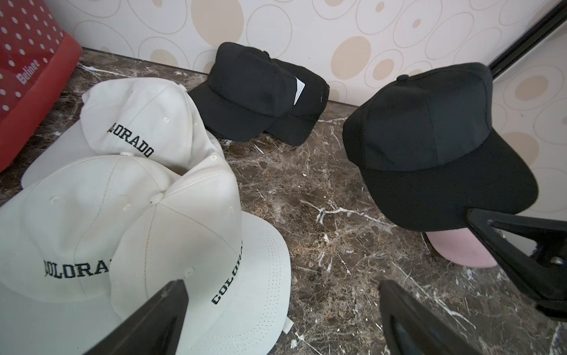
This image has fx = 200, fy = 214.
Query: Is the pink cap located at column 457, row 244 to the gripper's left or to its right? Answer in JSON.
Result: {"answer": "right"}
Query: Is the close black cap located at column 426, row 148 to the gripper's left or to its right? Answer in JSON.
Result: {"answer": "right"}
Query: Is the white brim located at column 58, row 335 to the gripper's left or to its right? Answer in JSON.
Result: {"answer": "left"}
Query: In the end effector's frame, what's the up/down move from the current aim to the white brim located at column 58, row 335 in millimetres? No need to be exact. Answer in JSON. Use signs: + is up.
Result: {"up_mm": -121}
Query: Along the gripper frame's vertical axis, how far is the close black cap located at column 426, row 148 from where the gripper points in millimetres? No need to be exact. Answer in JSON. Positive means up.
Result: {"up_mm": 3}
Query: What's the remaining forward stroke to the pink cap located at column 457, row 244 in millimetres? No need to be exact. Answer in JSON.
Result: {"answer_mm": 218}
